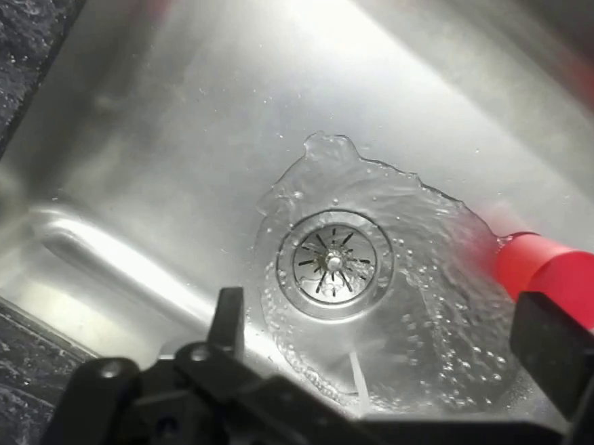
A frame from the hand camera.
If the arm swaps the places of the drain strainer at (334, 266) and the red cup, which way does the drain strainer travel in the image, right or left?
right
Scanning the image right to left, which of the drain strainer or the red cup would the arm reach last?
the drain strainer
